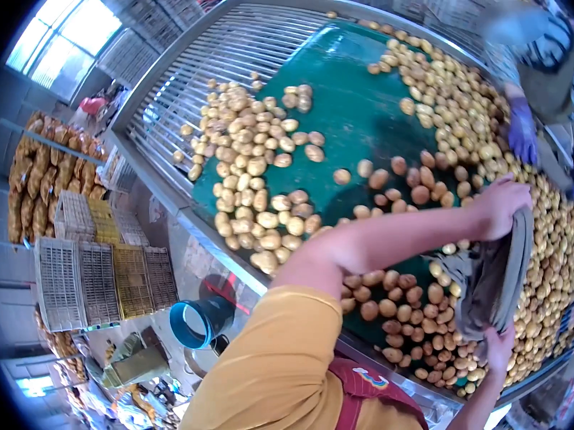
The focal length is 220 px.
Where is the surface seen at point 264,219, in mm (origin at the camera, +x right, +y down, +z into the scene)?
(-55, 10, 532)

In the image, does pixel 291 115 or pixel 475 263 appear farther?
pixel 291 115

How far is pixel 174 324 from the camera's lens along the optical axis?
1.131 m

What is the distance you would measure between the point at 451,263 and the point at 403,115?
16.40 inches

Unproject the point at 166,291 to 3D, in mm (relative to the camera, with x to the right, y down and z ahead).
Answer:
(-968, 597, 1480)

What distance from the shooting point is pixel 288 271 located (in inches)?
10.56

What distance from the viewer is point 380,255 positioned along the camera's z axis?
0.871 feet

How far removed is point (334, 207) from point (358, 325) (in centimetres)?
30.6

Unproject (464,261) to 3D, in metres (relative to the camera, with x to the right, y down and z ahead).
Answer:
(0.421, 0.111, 0.389)

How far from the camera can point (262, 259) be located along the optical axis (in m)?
0.488

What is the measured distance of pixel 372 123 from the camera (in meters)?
0.530

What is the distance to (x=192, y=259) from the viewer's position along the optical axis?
152.9 centimetres

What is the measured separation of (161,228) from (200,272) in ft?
2.252

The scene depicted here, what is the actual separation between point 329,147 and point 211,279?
1269 millimetres

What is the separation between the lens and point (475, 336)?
0.274 metres

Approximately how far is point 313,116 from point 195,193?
40.5 cm

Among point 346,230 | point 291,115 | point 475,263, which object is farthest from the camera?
point 291,115

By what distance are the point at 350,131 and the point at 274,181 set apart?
9.62 inches

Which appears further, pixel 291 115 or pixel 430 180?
pixel 291 115

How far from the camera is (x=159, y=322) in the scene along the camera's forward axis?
1.616 m

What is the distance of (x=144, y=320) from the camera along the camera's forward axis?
5.529 feet

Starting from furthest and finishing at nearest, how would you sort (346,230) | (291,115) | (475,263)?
1. (291,115)
2. (475,263)
3. (346,230)

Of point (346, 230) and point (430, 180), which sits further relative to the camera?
point (430, 180)
